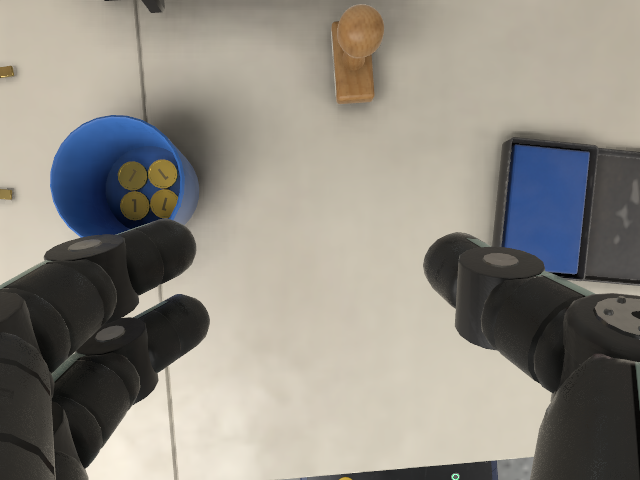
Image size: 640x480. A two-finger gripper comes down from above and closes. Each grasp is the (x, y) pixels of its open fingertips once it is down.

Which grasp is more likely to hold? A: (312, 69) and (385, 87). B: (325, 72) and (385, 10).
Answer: B

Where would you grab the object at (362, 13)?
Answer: [[321, 34], [393, 53]]

